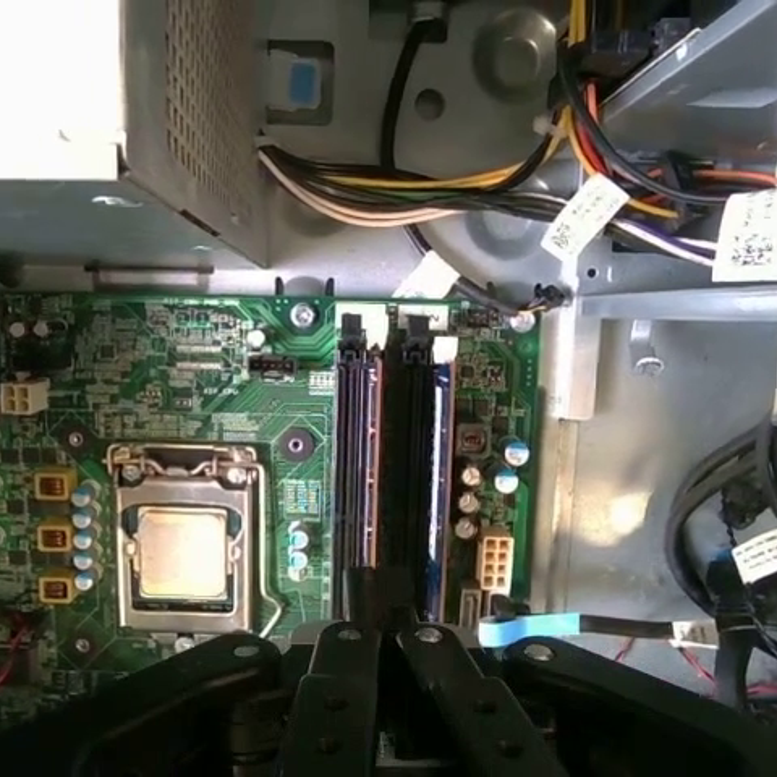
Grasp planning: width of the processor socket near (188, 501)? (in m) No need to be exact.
Approx. 0.05 meters.
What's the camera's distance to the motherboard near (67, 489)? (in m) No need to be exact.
Approx. 0.21 meters.
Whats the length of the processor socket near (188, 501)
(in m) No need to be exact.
Approx. 0.07 meters.
